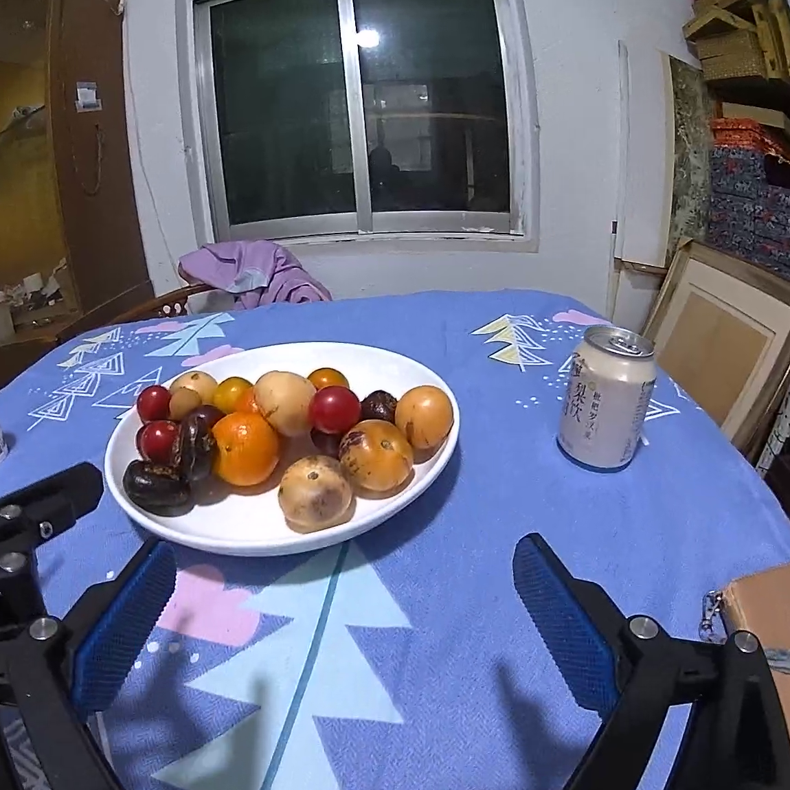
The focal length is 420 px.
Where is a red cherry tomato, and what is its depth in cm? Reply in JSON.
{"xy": [334, 409], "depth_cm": 24.8}
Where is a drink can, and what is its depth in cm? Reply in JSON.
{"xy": [612, 375], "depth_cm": 23.0}
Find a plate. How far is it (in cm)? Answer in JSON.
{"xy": [234, 523], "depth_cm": 24.6}
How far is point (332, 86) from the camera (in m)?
1.12
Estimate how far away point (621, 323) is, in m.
1.26
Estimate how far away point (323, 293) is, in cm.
103.3
